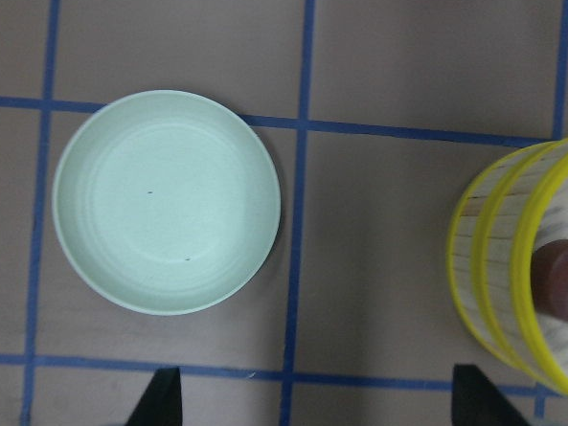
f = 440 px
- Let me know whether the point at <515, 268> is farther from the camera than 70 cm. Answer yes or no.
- no
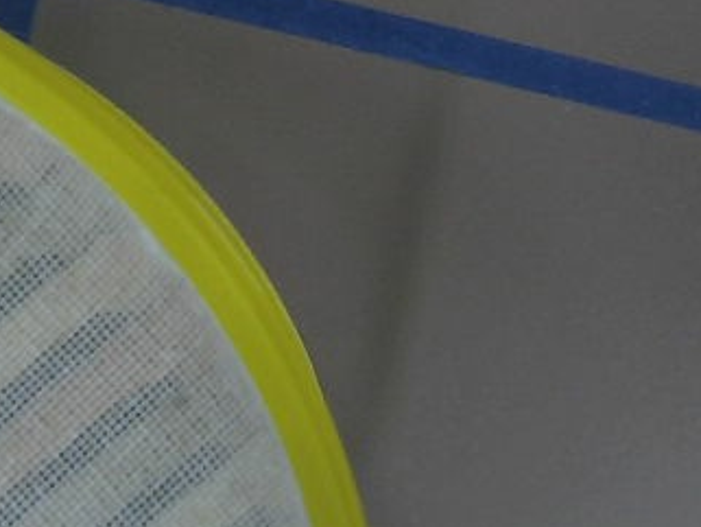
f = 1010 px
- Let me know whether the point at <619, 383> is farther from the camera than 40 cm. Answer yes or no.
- no
